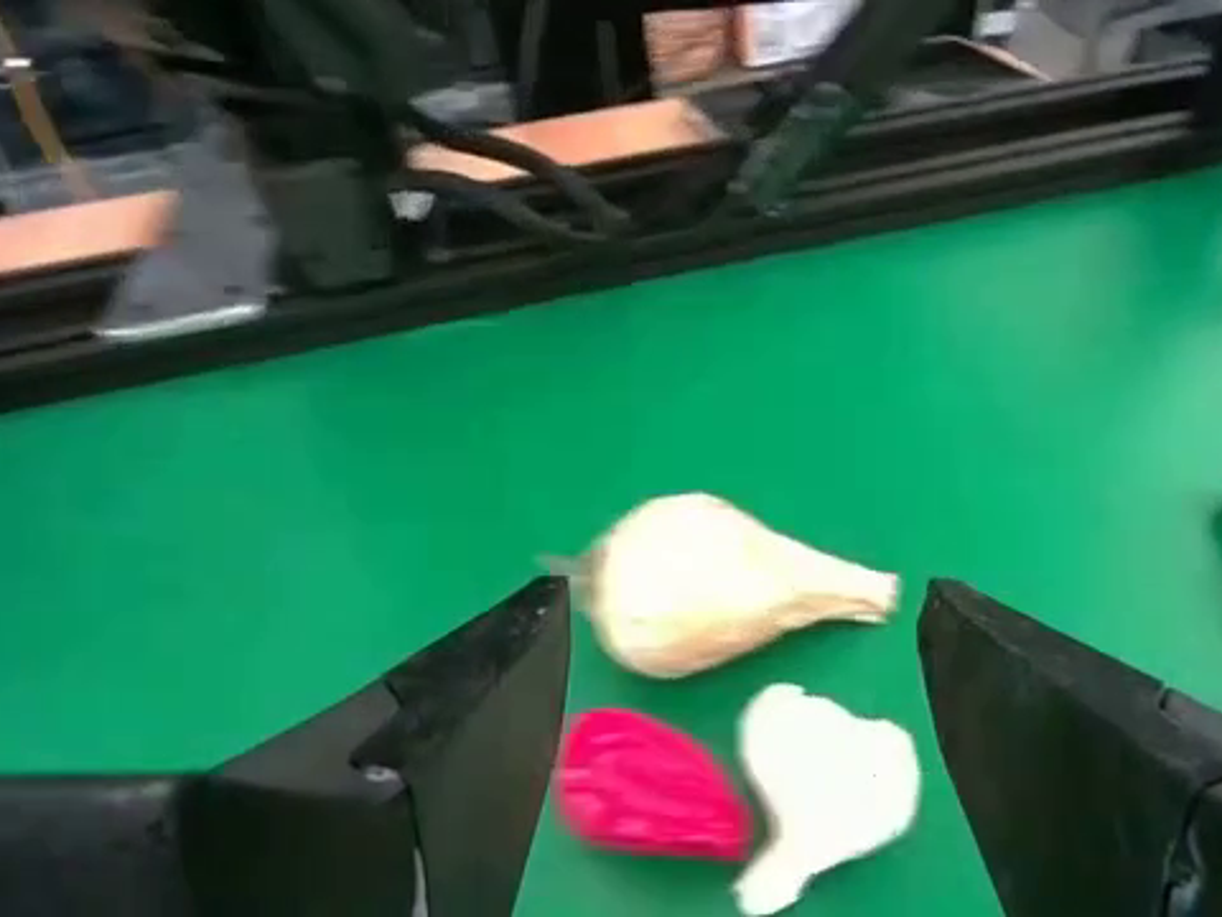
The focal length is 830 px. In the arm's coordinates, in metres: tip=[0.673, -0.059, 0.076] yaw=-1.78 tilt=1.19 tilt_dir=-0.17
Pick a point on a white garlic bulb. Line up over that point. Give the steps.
White garlic bulb: pixel (828, 780)
Spot straight below the gripper: (770, 828)
Offset right in the picture ≈ 0.011 m
Offset up in the picture ≈ 0.005 m
Picture right, in the arm's axes = (cos(yaw), sin(yaw)) = (cos(-1.78), sin(-1.78)) = (-0.208, -0.978)
Picture up, in the arm's axes = (-sin(yaw), cos(yaw)) = (0.978, -0.208)
Move = offset right × picture right + offset up × picture up = 0.011 × (-0.208, -0.978) + 0.005 × (0.978, -0.208) = (0.003, -0.012) m
Goal = tip + move = (0.673, -0.059) + (0.003, -0.012) = (0.676, -0.071) m
Distance to move = √(0.003² + (-0.012)²) = 0.012 m
Lined up before the move (within 0.02 m)? 0.012 < 0.02, so yes
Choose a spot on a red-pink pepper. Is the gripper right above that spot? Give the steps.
Red-pink pepper: pixel (650, 780)
Spot straight below the gripper: (770, 828)
Offset right in the picture ≈ -0.022 m
Offset up in the picture ≈ 0.008 m
Picture right, in the arm's axes = (cos(yaw), sin(yaw)) = (cos(-1.78), sin(-1.78)) = (-0.208, -0.978)
Picture up, in the arm's axes = (-sin(yaw), cos(yaw)) = (0.978, -0.208)
Move = offset right × picture right + offset up × picture up = -0.022 × (-0.208, -0.978) + 0.008 × (0.978, -0.208) = (0.012, 0.020) m
Goal = tip + move = (0.673, -0.059) + (0.012, 0.020) = (0.685, -0.039) m
Distance to move = √(0.012² + 0.020²) = 0.023 m
Lined up (within 0.02 m)? 0.023 ≥ 0.02, so no
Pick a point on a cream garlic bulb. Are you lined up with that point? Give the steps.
Cream garlic bulb: pixel (724, 587)
Spot straight below the gripper: (770, 828)
Offset right in the picture ≈ -0.006 m
Offset up in the picture ≈ 0.044 m
Picture right, in the arm's axes = (cos(yaw), sin(yaw)) = (cos(-1.78), sin(-1.78)) = (-0.208, -0.978)
Picture up, in the arm's axes = (-sin(yaw), cos(yaw)) = (0.978, -0.208)
Move = offset right × picture right + offset up × picture up = -0.006 × (-0.208, -0.978) + 0.044 × (0.978, -0.208) = (0.044, -0.003) m
Goal = tip + move = (0.673, -0.059) + (0.044, -0.003) = (0.717, -0.062) m
Distance to move = √(0.044² + (-0.003)²) = 0.044 m
Lined up (within 0.02 m)? 0.044 ≥ 0.02, so no
